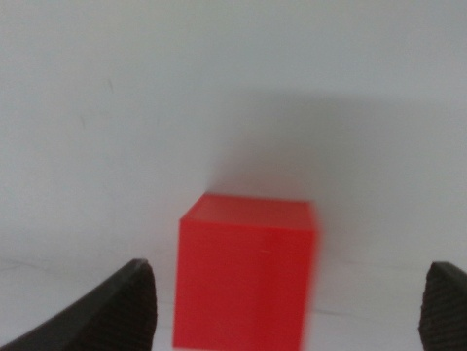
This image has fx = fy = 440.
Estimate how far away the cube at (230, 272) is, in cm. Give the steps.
True size ≈ 4.9 cm
Edge pixels: (176, 269), (310, 278)
Apparent size = √((310 - 176)² + (278 - 269)²) = 134 px
Depth = focal length · true size / apparent size = 440 · 4.9 / 134 = 16.1 cm
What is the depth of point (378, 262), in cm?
20.2
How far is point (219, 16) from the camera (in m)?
0.184
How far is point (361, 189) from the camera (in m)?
0.197
